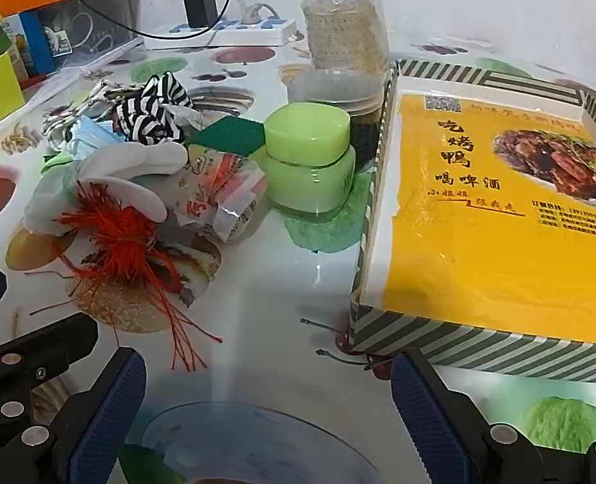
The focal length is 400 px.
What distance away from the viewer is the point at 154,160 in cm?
22.2

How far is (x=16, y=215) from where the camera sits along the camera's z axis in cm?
27.2

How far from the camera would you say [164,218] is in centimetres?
22.1

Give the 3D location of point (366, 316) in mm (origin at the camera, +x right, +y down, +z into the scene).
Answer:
(28, 31, 160)

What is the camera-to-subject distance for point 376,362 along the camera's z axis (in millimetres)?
178

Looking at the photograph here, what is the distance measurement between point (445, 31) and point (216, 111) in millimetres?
430

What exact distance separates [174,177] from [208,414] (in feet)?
0.46

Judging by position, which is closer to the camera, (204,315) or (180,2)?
(204,315)

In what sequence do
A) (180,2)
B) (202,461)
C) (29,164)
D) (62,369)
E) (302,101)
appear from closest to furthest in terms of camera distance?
(62,369) → (202,461) → (302,101) → (29,164) → (180,2)

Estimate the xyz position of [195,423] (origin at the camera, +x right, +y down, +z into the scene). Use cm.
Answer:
(-4.4, 8.0, 15.6)

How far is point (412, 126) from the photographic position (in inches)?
13.01

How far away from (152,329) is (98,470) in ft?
0.41

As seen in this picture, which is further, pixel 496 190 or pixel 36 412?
pixel 496 190

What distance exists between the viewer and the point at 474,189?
25.9 cm

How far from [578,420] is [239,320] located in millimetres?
182

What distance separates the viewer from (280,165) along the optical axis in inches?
8.95

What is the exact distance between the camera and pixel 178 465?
0.14 metres

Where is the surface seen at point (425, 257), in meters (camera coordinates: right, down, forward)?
(0.073, 0.009, 0.218)

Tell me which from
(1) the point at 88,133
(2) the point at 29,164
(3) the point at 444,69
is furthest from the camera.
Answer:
(3) the point at 444,69

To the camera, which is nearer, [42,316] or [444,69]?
[42,316]

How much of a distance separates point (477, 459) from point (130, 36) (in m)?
0.86

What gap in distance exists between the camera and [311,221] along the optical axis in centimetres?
24.7

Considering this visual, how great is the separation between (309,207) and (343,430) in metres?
0.13
